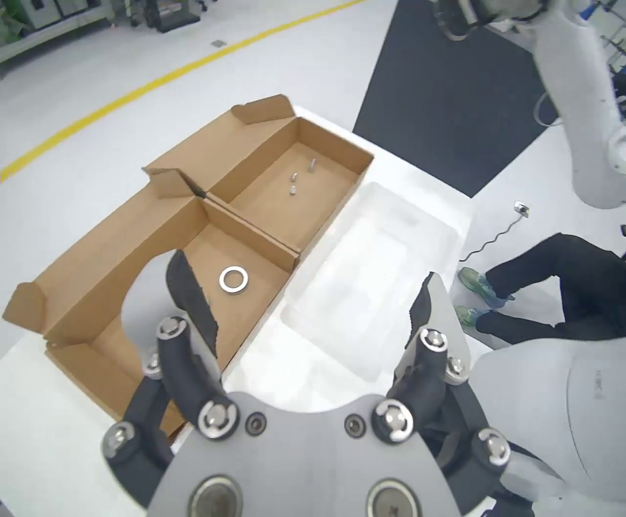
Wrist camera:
Of the two, pixel <472, 95> and pixel <276, 201>, the farther is pixel <472, 95>.
Between pixel <513, 224> and pixel <245, 32>, the greater distance from the camera belongs to pixel <245, 32>.
The actual distance between pixel <245, 32> and pixel <212, 498> is close to 3.385 m.
Along the camera's viewing axis, pixel <203, 100> is 1.742 m out.
The distance from the camera to pixel <212, 498> comes out to 0.046 m.
